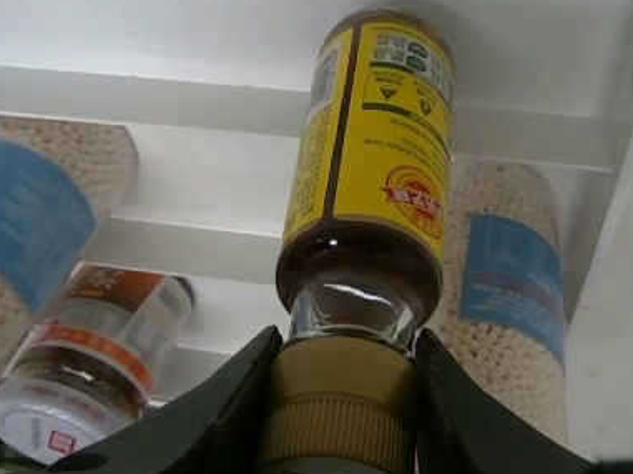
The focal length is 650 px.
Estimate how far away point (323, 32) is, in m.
0.236
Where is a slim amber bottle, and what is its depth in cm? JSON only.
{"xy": [364, 220], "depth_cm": 14.7}
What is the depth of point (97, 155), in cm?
26.4
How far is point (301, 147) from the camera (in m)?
0.182
